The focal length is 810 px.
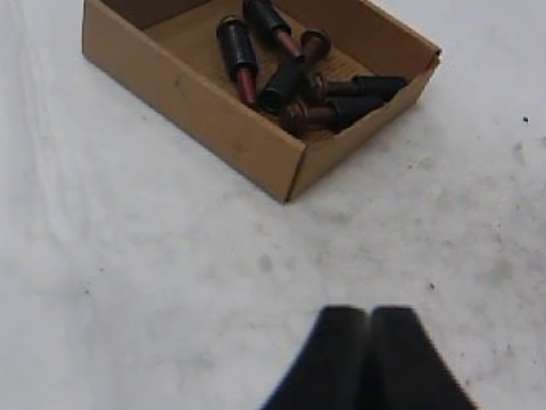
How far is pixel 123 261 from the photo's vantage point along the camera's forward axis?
14.46 inches

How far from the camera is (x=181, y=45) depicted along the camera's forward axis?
1.583ft

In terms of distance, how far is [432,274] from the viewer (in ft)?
1.332

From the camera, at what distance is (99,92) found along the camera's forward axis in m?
0.439

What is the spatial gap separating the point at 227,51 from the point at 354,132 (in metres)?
0.098

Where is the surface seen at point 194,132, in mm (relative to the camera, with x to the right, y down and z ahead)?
(-40, -38, 423)

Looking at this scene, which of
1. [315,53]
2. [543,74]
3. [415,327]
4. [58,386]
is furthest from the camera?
[543,74]

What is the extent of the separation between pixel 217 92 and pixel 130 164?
0.056 m

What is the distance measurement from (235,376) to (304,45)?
237mm

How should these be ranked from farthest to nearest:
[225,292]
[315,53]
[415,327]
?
[315,53]
[225,292]
[415,327]

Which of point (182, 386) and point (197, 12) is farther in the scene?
point (197, 12)

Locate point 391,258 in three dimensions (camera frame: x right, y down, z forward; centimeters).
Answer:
(5.9, 2.7, 40.6)

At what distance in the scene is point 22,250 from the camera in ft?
1.179

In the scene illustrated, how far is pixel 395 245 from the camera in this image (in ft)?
1.356

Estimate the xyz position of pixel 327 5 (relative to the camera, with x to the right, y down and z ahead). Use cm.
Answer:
(3.4, -12.7, 50.9)

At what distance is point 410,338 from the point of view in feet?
0.341

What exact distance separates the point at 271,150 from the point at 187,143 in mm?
56

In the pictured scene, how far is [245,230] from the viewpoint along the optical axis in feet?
1.299

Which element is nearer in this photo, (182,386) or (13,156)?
(182,386)

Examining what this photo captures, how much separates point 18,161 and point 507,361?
0.810 feet

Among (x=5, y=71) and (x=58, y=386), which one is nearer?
(x=58, y=386)

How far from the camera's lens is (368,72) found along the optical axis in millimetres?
508
